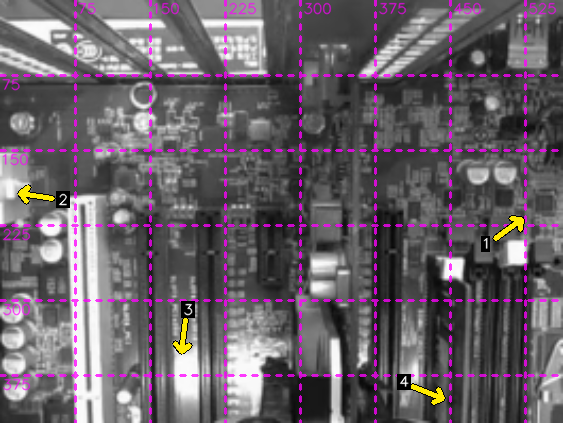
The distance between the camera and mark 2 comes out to 182 millimetres.
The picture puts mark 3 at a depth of 197 millimetres.
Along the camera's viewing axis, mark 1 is 195 millimetres out.
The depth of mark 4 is 198 millimetres.
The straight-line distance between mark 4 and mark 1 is 70 millimetres.
